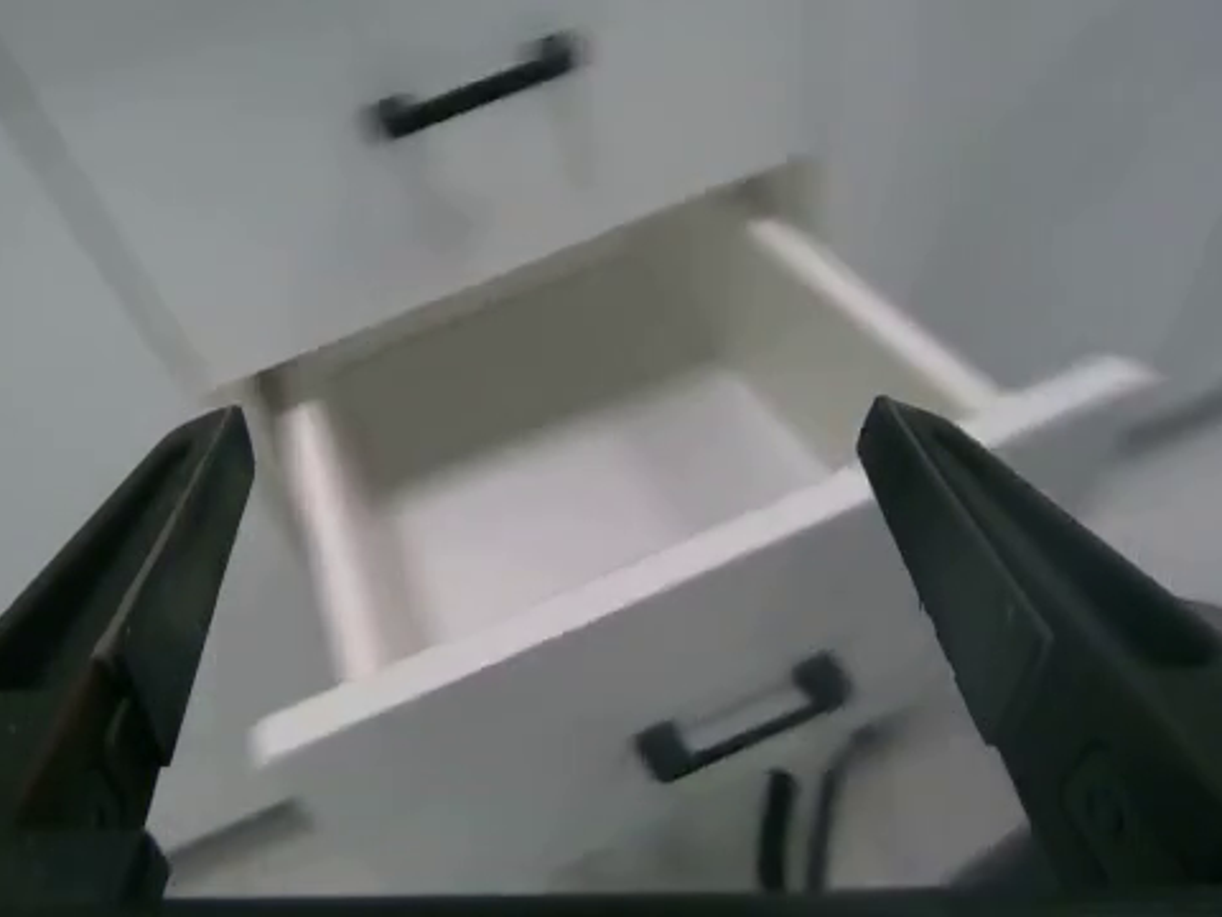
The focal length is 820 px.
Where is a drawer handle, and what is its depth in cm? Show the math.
Location: (403, 115)
Edge pixels: (375, 125), (580, 46)
Apparent size = √((580 − 375)² + (125 − 46)²) = 220 px
Actual size ≈ 10.2 cm
Depth = focal length × actual size ÷ apparent size = 820 × 10.2 ÷ 220 = 38.0 cm
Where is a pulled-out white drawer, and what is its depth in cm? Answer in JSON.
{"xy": [566, 472], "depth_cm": 57.5}
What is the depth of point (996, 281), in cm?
62.1
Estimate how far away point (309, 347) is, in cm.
43.9
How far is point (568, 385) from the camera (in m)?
0.63
